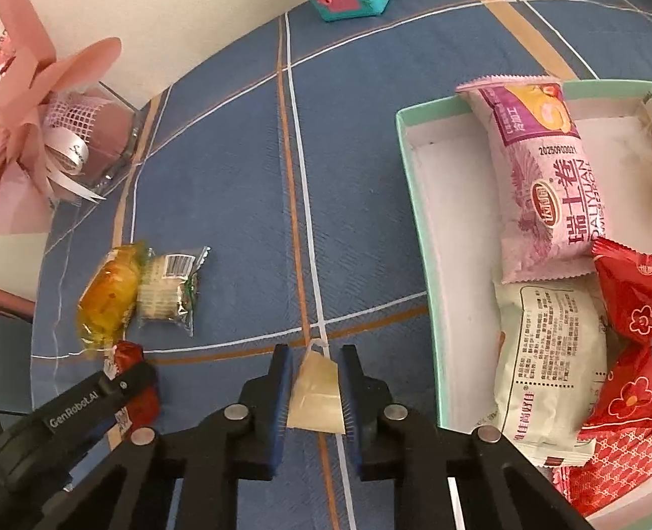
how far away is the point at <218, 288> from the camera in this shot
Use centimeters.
I'd estimate 20.1 centimetres.
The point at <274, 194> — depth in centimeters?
20.3 centimetres or so.
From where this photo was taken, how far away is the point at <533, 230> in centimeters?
Close to 10.4 centimetres.
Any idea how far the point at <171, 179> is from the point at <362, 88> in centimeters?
19.5 centimetres or so.
